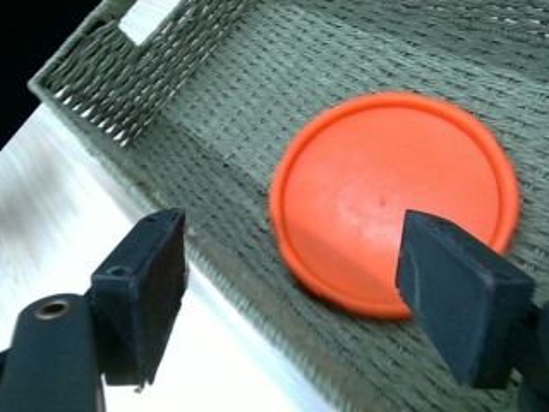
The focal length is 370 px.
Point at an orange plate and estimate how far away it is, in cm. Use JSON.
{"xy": [393, 153], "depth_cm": 26.1}
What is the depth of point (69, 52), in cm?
30.9
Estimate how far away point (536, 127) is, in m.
0.236
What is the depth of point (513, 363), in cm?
6.7
